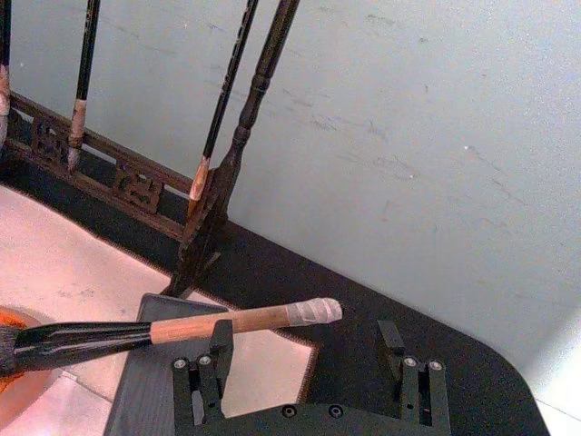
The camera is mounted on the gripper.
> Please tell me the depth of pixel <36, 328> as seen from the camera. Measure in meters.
~0.209 meters
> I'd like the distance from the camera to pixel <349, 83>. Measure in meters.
~0.395 meters
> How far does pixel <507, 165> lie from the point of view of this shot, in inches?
~14.9 inches
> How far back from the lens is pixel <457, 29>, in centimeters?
~34.9 centimeters
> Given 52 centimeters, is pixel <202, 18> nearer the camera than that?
yes
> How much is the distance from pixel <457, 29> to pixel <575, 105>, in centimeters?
~13.6 centimeters
